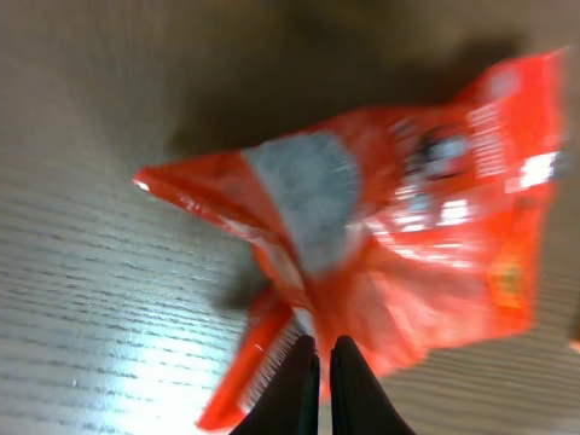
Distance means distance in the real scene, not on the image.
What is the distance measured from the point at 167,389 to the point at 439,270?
0.12 m

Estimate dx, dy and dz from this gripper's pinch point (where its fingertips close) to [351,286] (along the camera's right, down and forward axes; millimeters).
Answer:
(15, -9, 45)

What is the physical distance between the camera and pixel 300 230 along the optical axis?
0.437 ft

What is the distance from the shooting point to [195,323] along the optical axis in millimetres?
154

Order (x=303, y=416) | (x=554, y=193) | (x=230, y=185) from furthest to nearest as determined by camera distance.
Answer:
(x=554, y=193) → (x=230, y=185) → (x=303, y=416)

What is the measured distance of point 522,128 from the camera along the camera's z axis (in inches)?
5.35

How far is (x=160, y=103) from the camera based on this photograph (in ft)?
0.45

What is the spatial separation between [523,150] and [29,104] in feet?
0.56

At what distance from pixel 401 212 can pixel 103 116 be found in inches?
4.19

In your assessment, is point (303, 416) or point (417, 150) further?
point (417, 150)

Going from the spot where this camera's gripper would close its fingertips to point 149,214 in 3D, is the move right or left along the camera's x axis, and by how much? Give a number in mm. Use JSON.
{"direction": "left", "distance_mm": 57}

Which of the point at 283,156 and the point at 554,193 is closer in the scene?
the point at 283,156

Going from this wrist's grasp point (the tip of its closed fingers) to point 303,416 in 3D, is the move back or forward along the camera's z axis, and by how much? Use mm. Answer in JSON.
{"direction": "back", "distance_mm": 29}

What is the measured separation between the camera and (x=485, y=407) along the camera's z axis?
0.626ft

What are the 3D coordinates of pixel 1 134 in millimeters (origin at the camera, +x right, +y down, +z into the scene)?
(-91, -26, 131)

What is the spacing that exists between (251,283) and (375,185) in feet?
0.20

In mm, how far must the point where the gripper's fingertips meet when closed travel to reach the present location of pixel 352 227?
53

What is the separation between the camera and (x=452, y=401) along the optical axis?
0.611ft

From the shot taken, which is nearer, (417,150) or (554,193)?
(417,150)

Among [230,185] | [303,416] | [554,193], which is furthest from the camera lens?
[554,193]

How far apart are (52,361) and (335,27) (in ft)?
0.52

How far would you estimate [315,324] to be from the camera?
13.8 cm

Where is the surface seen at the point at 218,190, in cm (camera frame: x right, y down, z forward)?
(-2.3, -0.9, 13.0)

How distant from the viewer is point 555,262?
18.4cm

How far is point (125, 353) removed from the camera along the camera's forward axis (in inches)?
5.95

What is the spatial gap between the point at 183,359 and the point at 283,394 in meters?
0.10

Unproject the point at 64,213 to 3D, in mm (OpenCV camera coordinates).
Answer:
(-76, -1, 139)
